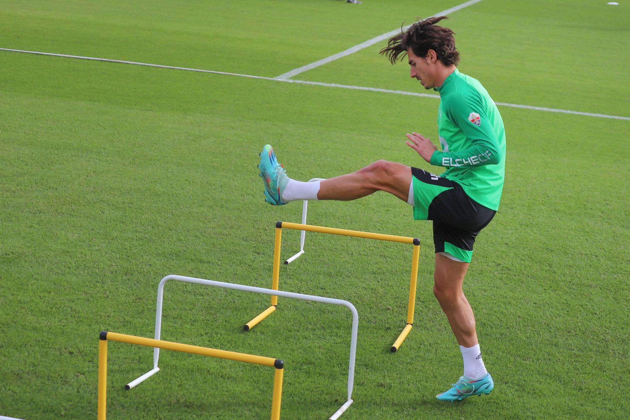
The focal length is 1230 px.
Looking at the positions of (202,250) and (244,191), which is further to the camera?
(244,191)

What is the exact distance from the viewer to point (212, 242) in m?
10.9

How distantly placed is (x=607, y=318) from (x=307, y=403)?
3195mm

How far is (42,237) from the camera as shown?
1051 cm

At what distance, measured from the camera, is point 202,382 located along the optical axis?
719cm

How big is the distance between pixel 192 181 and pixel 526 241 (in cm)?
394

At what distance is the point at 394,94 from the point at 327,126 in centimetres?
531

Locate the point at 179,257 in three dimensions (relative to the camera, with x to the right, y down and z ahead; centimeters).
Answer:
(-113, 40, 1027)

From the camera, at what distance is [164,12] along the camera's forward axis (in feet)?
131

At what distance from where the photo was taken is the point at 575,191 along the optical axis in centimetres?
1485

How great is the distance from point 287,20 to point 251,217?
28.6m

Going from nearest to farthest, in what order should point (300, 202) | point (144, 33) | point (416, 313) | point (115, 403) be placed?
point (115, 403) < point (416, 313) < point (300, 202) < point (144, 33)

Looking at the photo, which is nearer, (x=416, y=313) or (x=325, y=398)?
(x=325, y=398)

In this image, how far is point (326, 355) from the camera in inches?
313

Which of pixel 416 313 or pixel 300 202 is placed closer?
pixel 416 313

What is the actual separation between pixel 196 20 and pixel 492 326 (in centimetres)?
2985

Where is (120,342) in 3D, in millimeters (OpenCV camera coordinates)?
(-1253, 856, 7949)

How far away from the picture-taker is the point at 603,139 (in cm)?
1948

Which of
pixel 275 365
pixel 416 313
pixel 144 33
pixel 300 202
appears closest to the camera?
pixel 275 365

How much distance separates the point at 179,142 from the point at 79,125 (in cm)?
159

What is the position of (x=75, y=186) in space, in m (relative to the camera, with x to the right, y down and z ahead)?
(-2.50, -0.24, 12.88)

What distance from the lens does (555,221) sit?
42.7ft

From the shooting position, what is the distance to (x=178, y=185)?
13.5m
